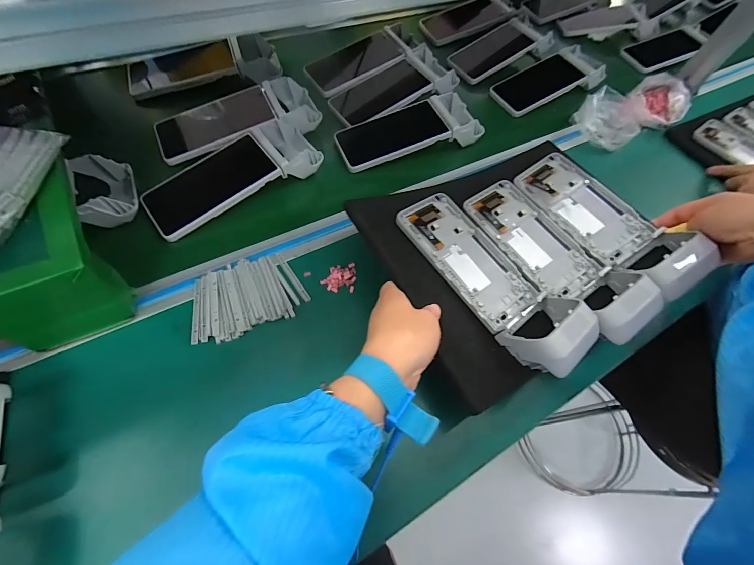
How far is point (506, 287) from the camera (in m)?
0.335
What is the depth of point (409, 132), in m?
0.509
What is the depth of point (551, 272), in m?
0.361
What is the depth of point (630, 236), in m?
0.397
